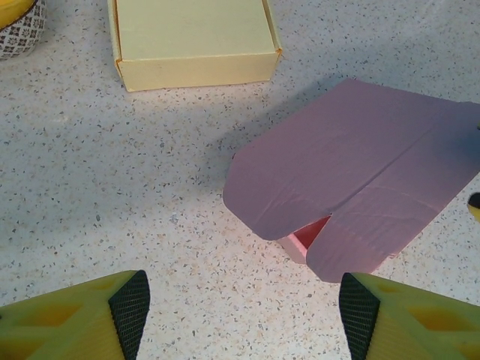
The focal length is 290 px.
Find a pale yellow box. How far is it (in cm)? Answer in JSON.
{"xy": [170, 43], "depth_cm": 25.9}
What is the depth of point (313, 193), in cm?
18.6
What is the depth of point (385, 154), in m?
0.194
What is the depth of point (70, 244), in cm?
23.9
